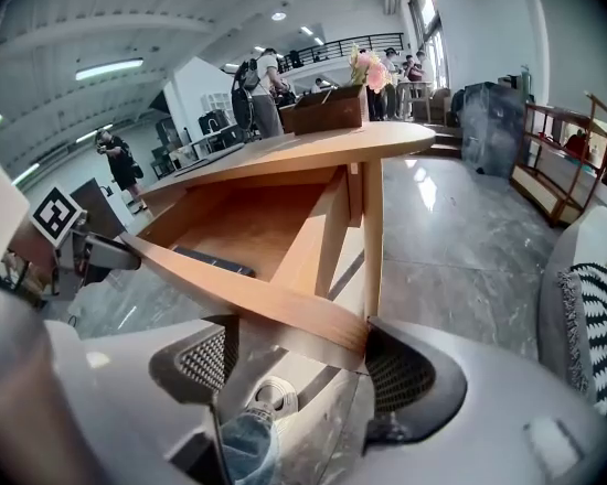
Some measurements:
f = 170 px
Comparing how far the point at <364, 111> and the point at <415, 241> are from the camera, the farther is the point at <415, 241>.
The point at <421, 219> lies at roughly 27.9 in from the camera.
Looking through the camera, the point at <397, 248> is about 24.1 in away.
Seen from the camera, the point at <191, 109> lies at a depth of 114.9 in.
